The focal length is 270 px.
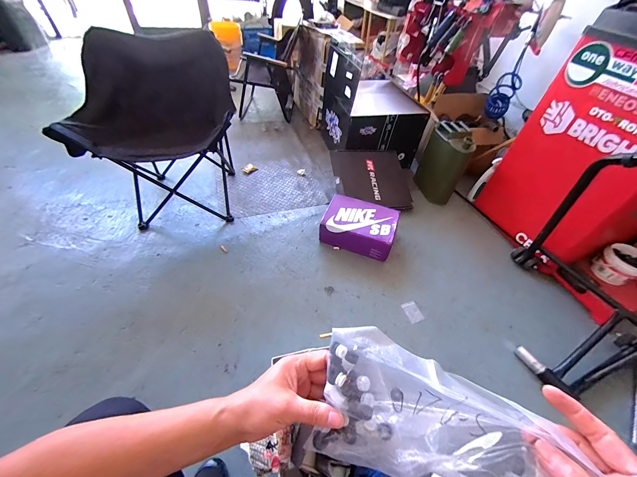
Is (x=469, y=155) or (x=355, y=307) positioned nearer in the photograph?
(x=355, y=307)

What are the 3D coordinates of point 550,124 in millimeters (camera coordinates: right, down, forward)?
(906, -445, 1049)

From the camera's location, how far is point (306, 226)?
129.0 centimetres

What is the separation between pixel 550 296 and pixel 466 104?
1.200 m

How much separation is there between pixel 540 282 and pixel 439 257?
41.6 centimetres

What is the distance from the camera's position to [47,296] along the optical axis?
992mm

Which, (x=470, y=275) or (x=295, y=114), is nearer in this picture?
(x=470, y=275)

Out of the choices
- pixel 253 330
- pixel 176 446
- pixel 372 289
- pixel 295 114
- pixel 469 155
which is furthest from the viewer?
pixel 295 114

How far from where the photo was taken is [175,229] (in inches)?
48.82

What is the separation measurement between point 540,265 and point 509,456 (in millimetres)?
1225

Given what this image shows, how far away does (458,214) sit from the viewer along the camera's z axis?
1421 millimetres

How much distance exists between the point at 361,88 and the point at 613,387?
5.583ft

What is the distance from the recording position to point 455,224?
133.2 centimetres

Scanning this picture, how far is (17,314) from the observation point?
37.36 inches

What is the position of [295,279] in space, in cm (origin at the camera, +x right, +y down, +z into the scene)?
(-9.2, 16.6, 107.7)

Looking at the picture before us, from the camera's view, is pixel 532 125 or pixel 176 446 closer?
pixel 176 446

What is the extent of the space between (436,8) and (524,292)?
149.5 centimetres

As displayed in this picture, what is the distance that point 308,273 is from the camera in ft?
3.629

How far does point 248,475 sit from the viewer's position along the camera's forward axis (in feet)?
2.213

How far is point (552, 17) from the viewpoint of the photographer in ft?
3.722

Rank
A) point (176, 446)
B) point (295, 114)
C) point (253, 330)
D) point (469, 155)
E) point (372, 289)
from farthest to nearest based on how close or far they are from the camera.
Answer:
point (295, 114) → point (469, 155) → point (372, 289) → point (253, 330) → point (176, 446)

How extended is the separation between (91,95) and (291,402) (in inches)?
53.42

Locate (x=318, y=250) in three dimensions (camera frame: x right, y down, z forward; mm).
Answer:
(-1, 56, 1193)
